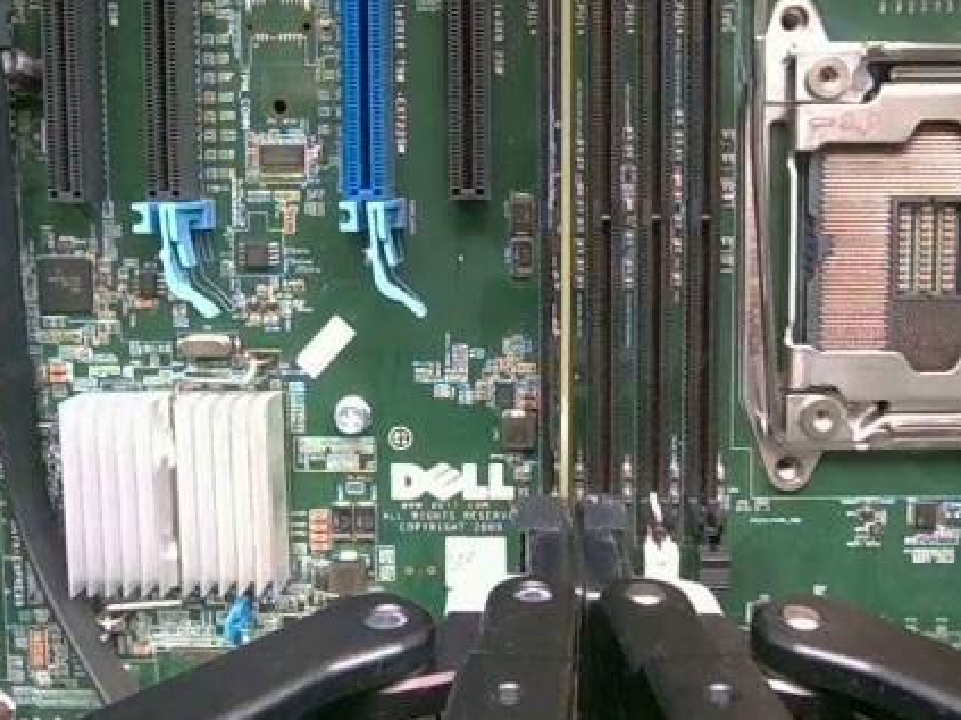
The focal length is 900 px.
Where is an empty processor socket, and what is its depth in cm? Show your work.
Location: (932, 237)
Endpoints: (925, 43), (928, 447)
Apparent size = sqrt((928 - 925)^2 + (447 - 43)^2) = 404 px
Physical size: about 8.4 cm
Depth = focal length * physical size / apparent size = 900 * 8.4 / 404 = 18.7 cm
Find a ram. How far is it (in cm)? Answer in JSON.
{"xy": [560, 148], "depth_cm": 18.7}
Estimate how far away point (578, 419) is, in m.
0.190
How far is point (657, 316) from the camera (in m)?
0.188
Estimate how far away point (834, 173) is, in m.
0.185
